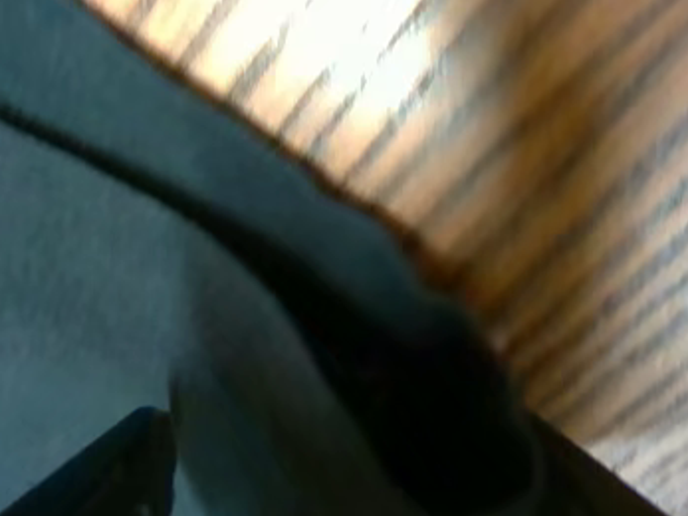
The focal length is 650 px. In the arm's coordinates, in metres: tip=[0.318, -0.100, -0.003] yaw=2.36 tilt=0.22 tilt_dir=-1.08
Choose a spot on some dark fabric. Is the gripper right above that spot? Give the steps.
Dark fabric: pixel (24, 253)
Spot straight below the gripper: (334, 438)
Gap right in the picture ≈ -0.051 m
Gap up in the picture ≈ 0.024 m
Picture right, in the arm's axes = (cos(yaw), sin(yaw)) = (cos(2.36), sin(2.36)) = (-0.710, 0.704)
Picture up, in the arm's axes = (-sin(yaw), cos(yaw)) = (-0.704, -0.710)
Move = gap right × picture right + gap up × picture up = -0.051 × (-0.710, 0.704) + 0.024 × (-0.704, -0.710) = (0.019, -0.053) m
Target = tip + move = (0.318, -0.100) + (0.019, -0.053) = (0.337, -0.153) m
Length of the move = √(0.019² + (-0.053)²) = 0.056 m
Lined up (within 0.02 m)? 0.056 ≥ 0.02, so no
